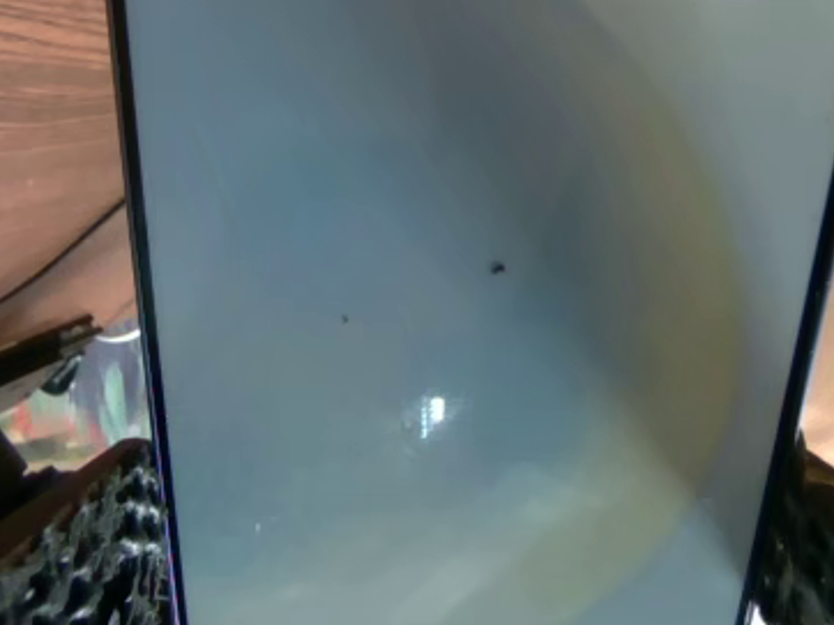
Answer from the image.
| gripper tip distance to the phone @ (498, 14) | 2.3 inches |
